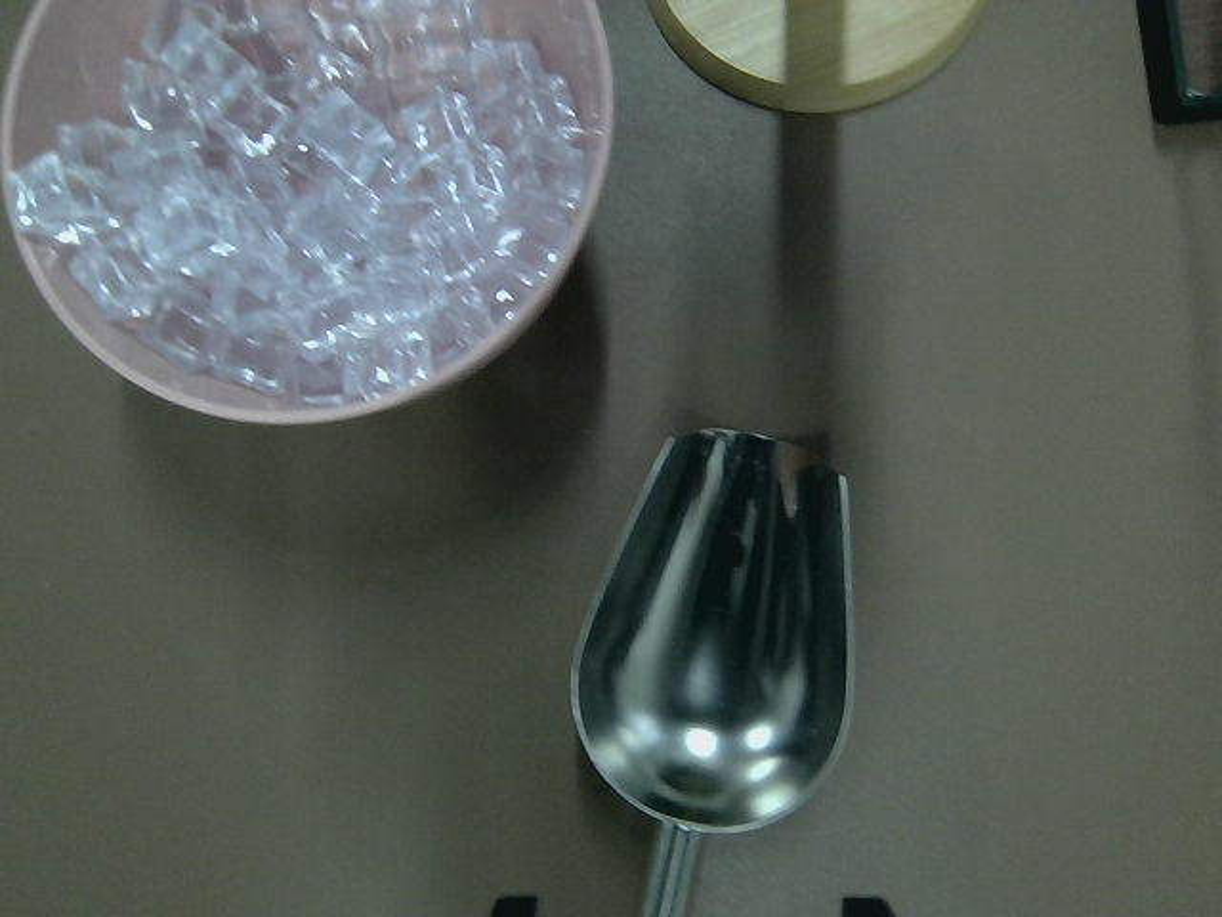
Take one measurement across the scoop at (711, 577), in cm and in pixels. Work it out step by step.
True size: about 14.4 cm
Opposite edges: (711, 430), (711, 831)
Size in the image = 831 - 430 = 401 px
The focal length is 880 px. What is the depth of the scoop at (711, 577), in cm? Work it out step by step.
Depth = focal length * true size / size in the image = 880 * 14.4 / 401 = 31.6 cm
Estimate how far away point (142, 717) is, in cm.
36.3
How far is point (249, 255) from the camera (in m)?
0.311
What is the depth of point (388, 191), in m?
0.320
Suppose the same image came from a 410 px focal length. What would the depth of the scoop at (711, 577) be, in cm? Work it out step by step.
Depth = focal length * true size / size in the image = 410 * 14.4 / 401 = 14.7 cm
